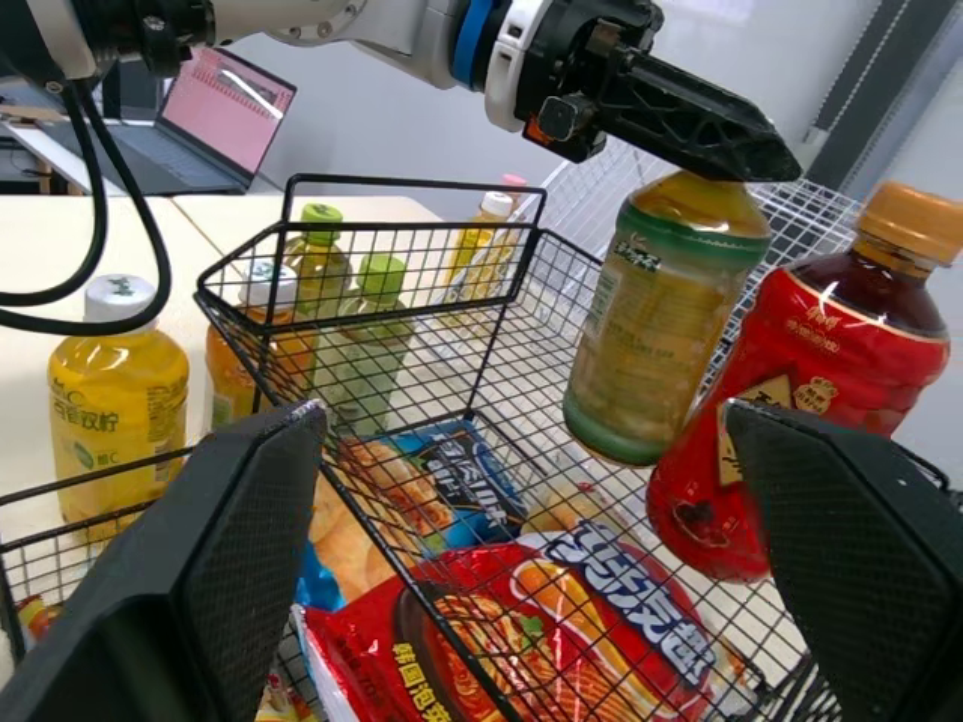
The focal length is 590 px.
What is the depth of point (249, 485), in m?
0.07
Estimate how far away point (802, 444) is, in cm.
8.1
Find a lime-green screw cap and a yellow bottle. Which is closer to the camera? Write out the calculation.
Lime-green screw cap: pixel (379, 271), depth ~ 39.3 cm
Yellow bottle: pixel (118, 387), depth ~ 28.5 cm
Depths: 28.5 < 39.3
Closer to the camera: yellow bottle
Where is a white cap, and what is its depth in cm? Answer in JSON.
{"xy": [497, 203], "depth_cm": 60.5}
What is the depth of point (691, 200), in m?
0.21
